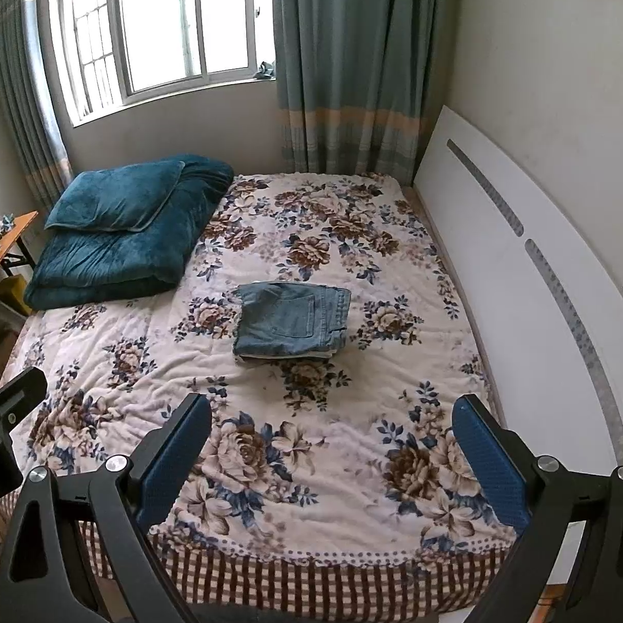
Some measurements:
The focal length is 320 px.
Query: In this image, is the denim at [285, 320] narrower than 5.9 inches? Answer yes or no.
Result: no
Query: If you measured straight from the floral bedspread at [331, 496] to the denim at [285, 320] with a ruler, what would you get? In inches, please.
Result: Best guess: 19 inches.
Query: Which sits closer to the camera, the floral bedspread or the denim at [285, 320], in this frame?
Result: Going with the floral bedspread.
